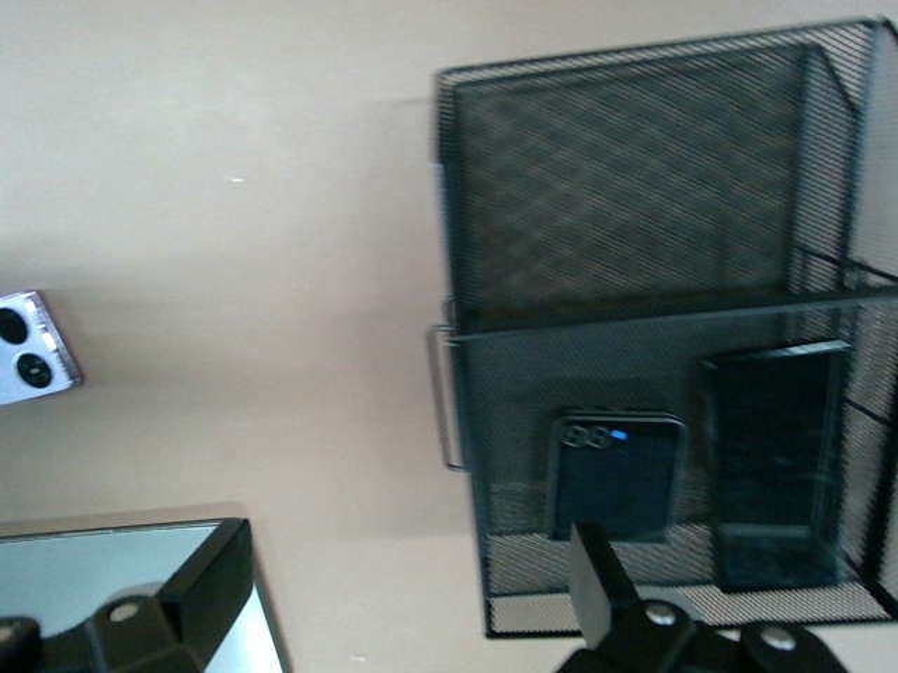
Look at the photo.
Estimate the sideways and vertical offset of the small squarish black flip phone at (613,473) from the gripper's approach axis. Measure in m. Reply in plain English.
To center the small squarish black flip phone at (613,473) on the tool axis, the gripper moves 0.103 m right and 0.033 m down.
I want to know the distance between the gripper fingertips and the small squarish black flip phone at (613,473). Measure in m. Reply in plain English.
From the end effector fingertips to the small squarish black flip phone at (613,473) it is 0.176 m.
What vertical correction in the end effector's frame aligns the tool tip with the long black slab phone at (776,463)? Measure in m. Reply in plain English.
The up/down move of the end effector in its own frame that lines it up with the long black slab phone at (776,463) is 0.026 m down.
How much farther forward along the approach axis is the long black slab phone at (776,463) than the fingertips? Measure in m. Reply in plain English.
Counting only the direction the gripper points, the long black slab phone at (776,463) is ahead of the jaw tips by 0.134 m.
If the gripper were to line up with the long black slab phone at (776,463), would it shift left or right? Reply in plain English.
To center on the long black slab phone at (776,463), the arm must translate right.
